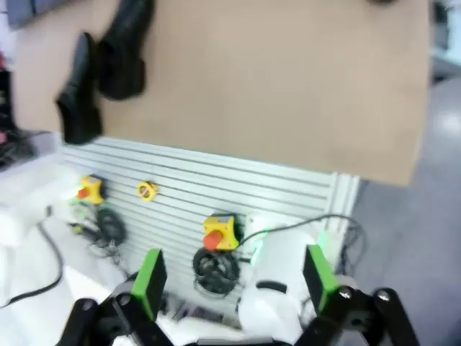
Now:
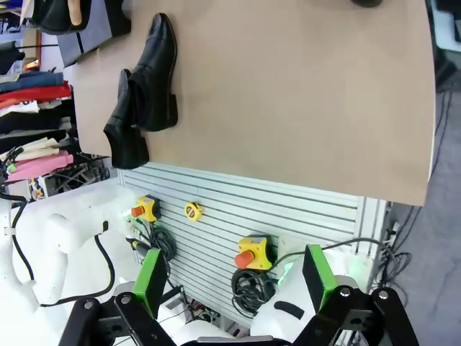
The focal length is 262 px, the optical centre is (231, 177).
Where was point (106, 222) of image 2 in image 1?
[49, 207]
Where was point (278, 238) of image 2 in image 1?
[245, 216]
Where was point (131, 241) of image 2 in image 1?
[72, 226]
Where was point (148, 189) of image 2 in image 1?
[92, 168]
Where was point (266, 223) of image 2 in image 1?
[231, 201]
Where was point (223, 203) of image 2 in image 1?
[182, 181]
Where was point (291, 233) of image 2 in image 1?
[259, 211]
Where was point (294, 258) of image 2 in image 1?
[262, 236]
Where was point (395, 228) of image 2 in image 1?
hidden
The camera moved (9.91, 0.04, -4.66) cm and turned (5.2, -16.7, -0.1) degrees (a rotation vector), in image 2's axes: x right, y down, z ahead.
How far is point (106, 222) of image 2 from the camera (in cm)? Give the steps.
Same point in image 1: (49, 207)
Lens distortion: too large to triangulate
Depth: about 93.3 cm
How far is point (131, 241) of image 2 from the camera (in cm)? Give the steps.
Same point in image 1: (72, 226)
Lens distortion: too large to triangulate
Depth: about 115.8 cm
